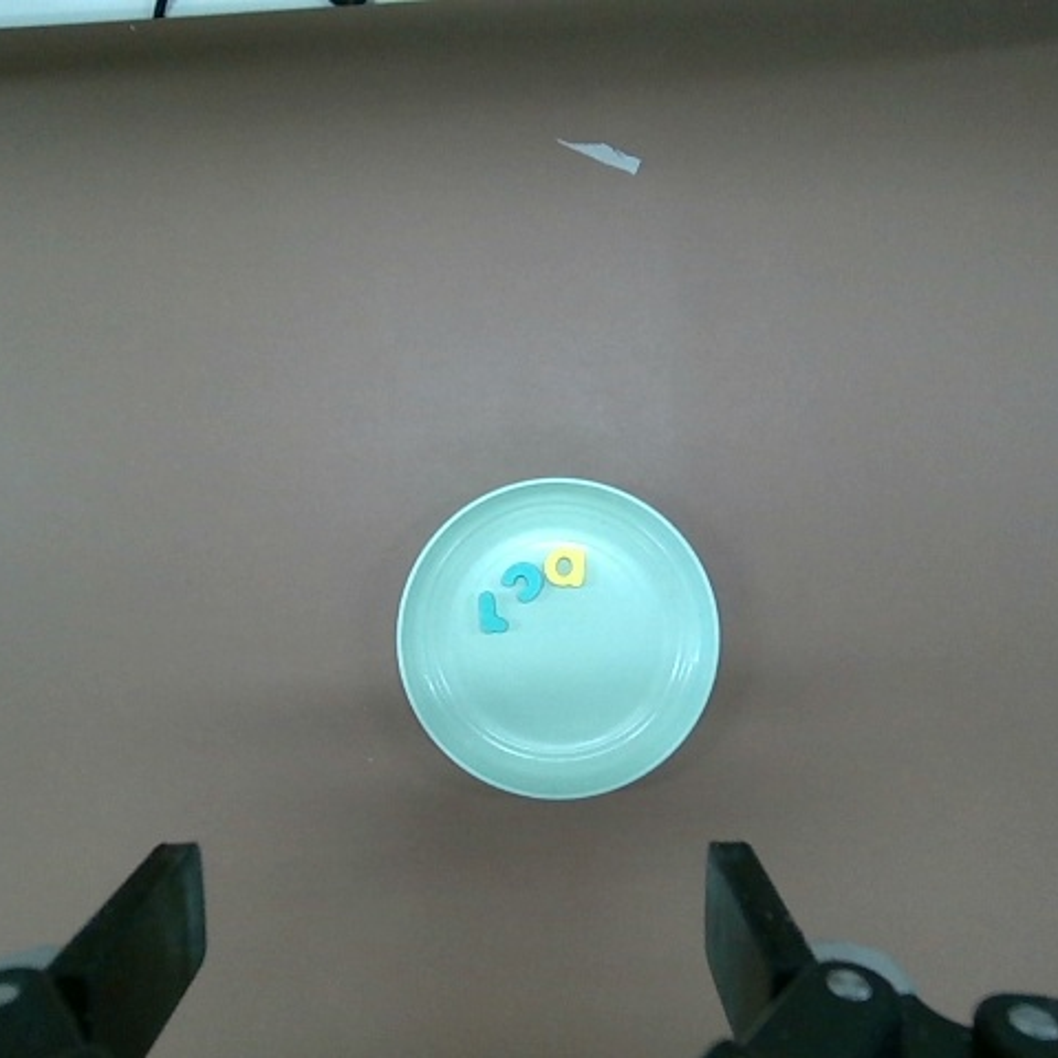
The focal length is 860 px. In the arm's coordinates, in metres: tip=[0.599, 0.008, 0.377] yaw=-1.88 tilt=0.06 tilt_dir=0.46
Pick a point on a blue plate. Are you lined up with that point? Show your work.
Blue plate: at (556, 618)
Where the gripper would land: (521, 608)
Offset right in the image ≈ 0.022 m
Offset up in the image ≈ -0.007 m
Image right, in the arm's axes = (cos(yaw), sin(yaw)) = (cos(-1.88), sin(-1.88)) = (-0.304, -0.953)
Image up, in the arm's axes = (-sin(yaw), cos(yaw)) = (0.953, -0.304)
Move = offset right × image right + offset up × image up = 0.022 × (-0.304, -0.953) + (-0.007) × (0.953, -0.304) = (-0.013, -0.019) m
New position = tip + move = (0.599, 0.008) + (-0.013, -0.019) = (0.586, -0.011) m
Distance to move = √((-0.013)² + (-0.019)²) = 0.023 m
Lined up (within 0.02 m)? 0.023 ≥ 0.02, so no
